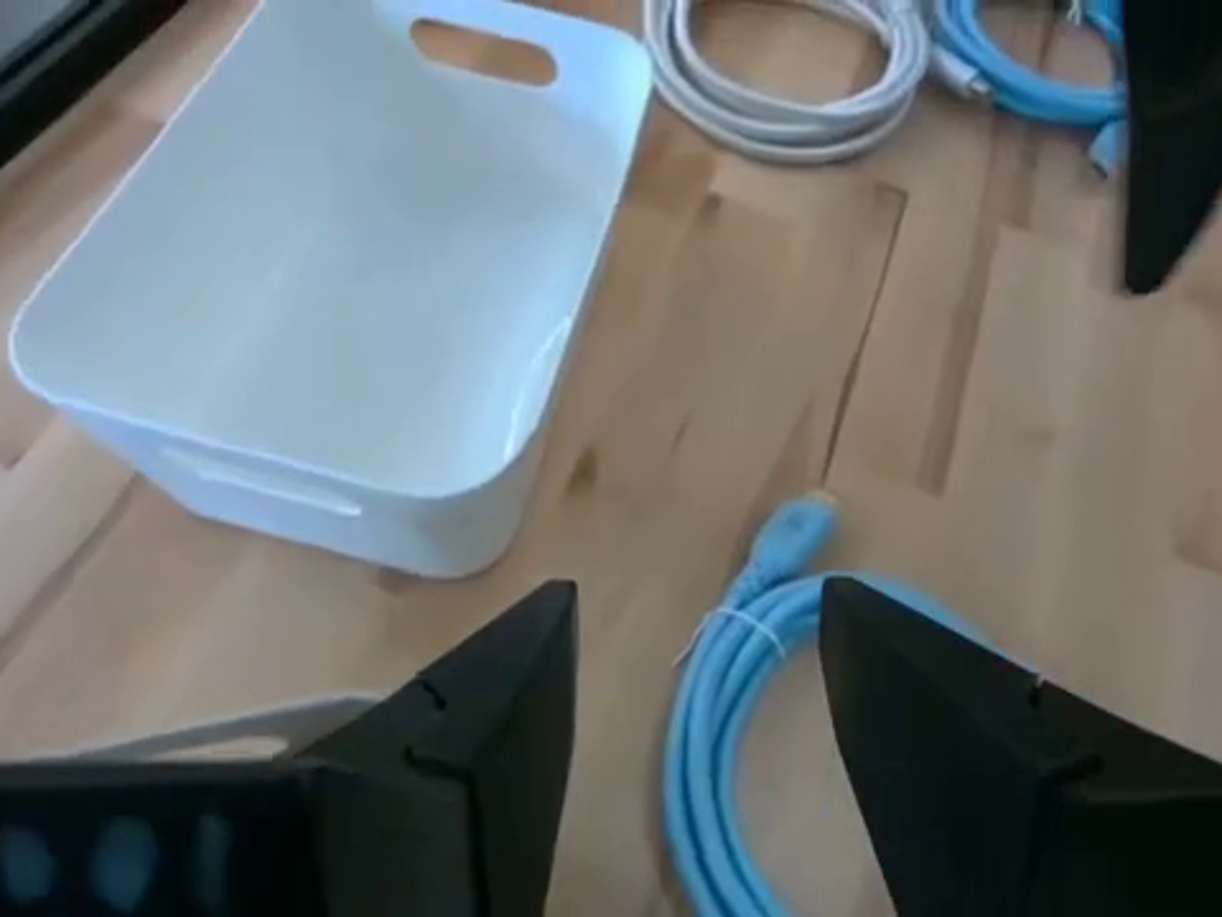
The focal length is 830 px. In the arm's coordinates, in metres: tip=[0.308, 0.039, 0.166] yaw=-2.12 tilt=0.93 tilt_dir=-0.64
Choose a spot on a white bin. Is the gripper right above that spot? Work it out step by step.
White bin: at (294, 327)
Spot straight below the gripper: (598, 825)
Offset right in the picture ≈ -0.123 m
Offset up in the picture ≈ 0.174 m
Picture right, in the arm's axes = (cos(yaw), sin(yaw)) = (cos(-2.12), sin(-2.12)) = (-0.522, -0.853)
Picture up, in the arm's axes = (-sin(yaw), cos(yaw)) = (0.853, -0.522)
Move = offset right × picture right + offset up × picture up = -0.123 × (-0.522, -0.853) + 0.174 × (0.853, -0.522) = (0.213, 0.014) m
New position = tip + move = (0.308, 0.039) + (0.213, 0.014) = (0.521, 0.053) m
Length of the move = √(0.213² + 0.014²) = 0.213 m
Lined up (within 0.02 m)? 0.213 ≥ 0.02, so no
